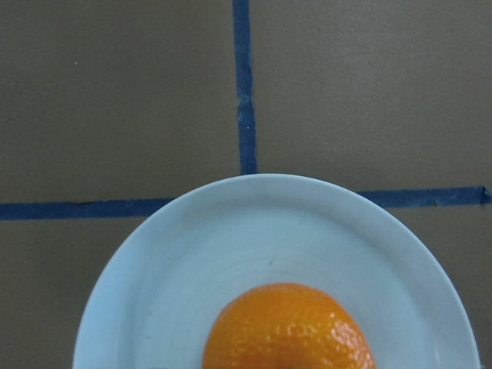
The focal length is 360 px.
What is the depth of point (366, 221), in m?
0.179
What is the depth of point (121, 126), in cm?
21.1
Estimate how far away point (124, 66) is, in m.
0.217
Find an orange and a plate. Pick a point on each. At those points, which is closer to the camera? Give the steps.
Orange: at (288, 326), depth ≈ 15.4 cm
Plate: at (230, 231), depth ≈ 18.9 cm
Depths: 15.4 < 18.9
Closer to the camera: orange
